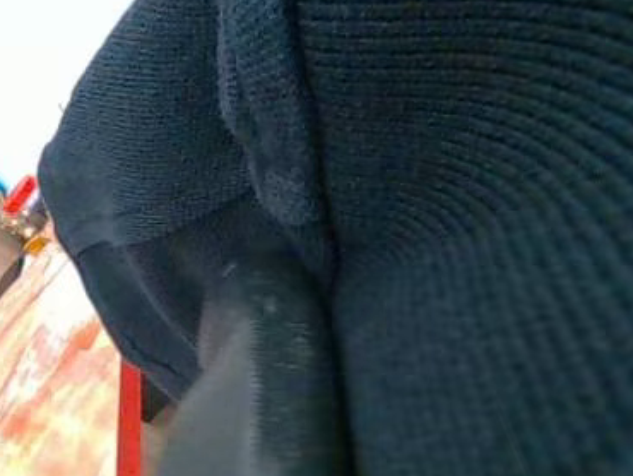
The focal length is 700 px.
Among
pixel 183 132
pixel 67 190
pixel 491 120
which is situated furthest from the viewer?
pixel 67 190

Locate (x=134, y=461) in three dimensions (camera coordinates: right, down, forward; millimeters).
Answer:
(-118, 145, 445)

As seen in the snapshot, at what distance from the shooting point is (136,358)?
150 mm

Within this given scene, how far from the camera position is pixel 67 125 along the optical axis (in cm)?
11.4

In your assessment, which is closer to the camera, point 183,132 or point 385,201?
point 385,201

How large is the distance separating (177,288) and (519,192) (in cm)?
6.9

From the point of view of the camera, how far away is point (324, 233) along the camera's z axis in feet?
0.262

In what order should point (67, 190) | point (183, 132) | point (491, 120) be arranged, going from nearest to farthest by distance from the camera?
point (491, 120) < point (183, 132) < point (67, 190)

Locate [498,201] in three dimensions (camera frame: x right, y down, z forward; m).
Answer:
(0.016, -0.003, 0.062)

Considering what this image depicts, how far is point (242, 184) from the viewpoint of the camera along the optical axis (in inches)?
3.83

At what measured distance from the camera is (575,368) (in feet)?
0.204

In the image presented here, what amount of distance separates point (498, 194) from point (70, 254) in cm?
10.2

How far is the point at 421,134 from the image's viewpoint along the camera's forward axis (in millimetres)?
67

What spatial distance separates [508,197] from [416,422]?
2.1cm

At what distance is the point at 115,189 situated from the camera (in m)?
0.113

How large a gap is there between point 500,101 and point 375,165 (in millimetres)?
15

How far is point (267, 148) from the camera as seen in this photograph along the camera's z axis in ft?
0.256

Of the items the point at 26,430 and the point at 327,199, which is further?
the point at 26,430

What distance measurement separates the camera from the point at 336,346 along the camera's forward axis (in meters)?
0.073

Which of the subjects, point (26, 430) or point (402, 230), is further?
point (26, 430)

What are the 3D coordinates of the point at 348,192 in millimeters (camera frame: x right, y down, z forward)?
(3, -5, 75)

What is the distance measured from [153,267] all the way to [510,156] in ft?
0.234
